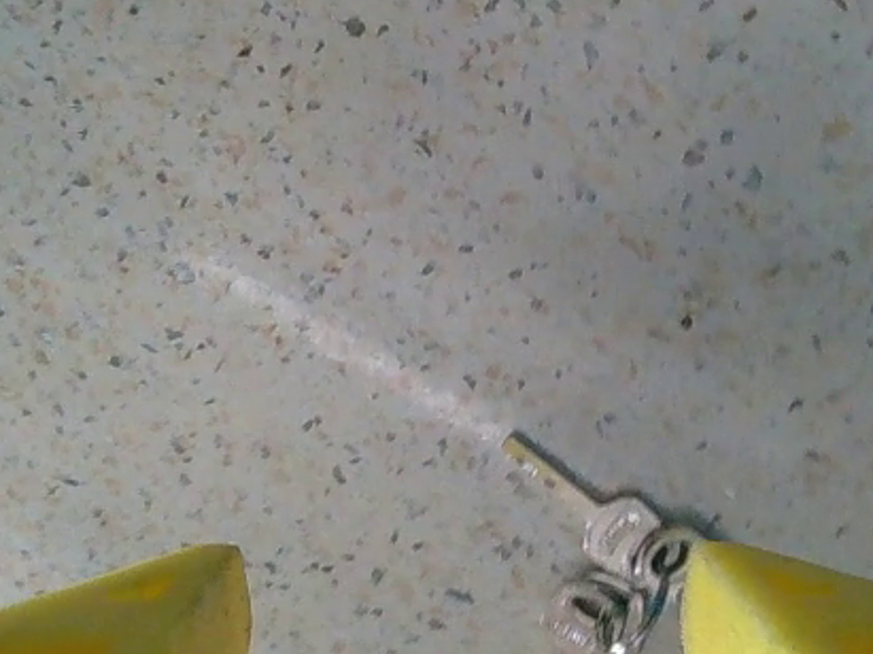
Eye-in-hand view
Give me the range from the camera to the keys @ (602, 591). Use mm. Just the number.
152
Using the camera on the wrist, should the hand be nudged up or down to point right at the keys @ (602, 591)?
down
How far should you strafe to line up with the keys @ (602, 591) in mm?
right: 26
